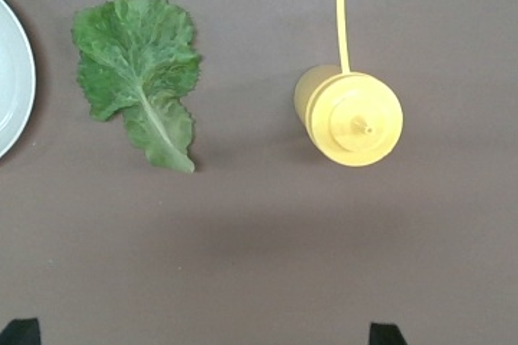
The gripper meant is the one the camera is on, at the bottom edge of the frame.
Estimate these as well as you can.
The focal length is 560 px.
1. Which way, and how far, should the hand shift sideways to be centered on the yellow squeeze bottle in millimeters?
Right: 80 mm
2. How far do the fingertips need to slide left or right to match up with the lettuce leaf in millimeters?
Left: 91 mm
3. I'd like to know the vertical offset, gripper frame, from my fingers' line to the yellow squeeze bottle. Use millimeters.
Up: 51 mm
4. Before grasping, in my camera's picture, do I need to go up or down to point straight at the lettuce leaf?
Up
